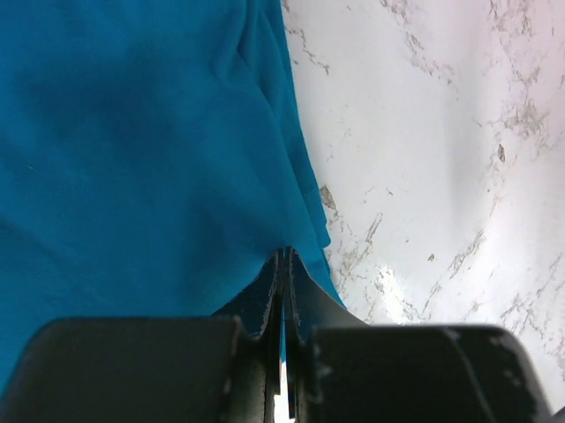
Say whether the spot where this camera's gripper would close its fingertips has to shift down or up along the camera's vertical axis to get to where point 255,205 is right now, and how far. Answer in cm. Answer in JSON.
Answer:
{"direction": "up", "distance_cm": 2.1}

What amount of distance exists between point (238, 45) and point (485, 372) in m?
0.116

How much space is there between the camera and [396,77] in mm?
175

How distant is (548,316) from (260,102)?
0.346 meters

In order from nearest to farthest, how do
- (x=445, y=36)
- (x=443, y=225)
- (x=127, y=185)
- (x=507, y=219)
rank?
(x=127, y=185)
(x=445, y=36)
(x=443, y=225)
(x=507, y=219)

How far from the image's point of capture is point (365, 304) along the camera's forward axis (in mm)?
218

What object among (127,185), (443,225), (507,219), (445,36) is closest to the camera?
(127,185)

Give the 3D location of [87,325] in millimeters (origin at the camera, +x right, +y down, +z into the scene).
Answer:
(-20, 11, 34)

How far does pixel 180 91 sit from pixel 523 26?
0.661 feet

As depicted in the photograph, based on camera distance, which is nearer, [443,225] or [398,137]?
[398,137]

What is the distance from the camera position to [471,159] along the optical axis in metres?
0.213

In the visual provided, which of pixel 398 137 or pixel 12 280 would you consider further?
pixel 398 137

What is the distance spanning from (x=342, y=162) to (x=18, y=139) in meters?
0.133

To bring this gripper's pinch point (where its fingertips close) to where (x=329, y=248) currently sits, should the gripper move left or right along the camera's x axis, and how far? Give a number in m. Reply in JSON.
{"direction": "right", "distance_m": 0.025}

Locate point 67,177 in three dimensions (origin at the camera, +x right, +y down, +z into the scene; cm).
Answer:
(-6.6, -1.1, 10.3)

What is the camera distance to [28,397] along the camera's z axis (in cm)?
3.0

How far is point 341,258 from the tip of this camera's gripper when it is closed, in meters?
0.059

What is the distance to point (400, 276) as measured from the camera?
222 millimetres

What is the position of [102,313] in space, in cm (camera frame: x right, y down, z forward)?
(-6.4, 3.5, 11.9)

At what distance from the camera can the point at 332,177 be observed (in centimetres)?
17.9

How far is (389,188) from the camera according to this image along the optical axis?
0.196m

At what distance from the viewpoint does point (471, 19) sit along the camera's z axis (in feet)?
0.592

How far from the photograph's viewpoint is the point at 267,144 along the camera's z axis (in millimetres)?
128

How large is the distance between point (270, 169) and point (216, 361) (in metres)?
0.104

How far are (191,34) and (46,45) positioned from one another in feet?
0.125

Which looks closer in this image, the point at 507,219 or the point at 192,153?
the point at 192,153

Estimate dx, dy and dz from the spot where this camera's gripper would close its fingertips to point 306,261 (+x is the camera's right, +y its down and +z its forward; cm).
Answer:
(1.1, 0.4, 1.3)
